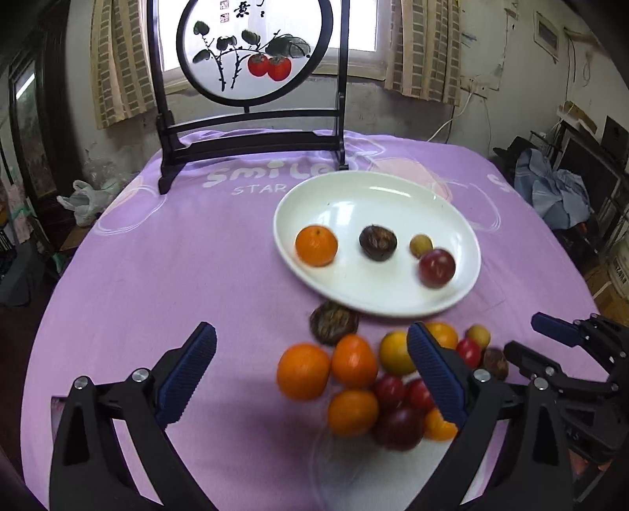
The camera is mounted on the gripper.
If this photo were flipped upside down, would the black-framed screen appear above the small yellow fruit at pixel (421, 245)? no
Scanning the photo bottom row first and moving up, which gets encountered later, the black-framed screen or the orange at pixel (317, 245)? the black-framed screen
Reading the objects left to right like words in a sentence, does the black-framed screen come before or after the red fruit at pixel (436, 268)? before
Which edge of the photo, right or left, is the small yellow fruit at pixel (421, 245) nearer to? right
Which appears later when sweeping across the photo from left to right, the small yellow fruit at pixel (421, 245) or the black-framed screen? the small yellow fruit
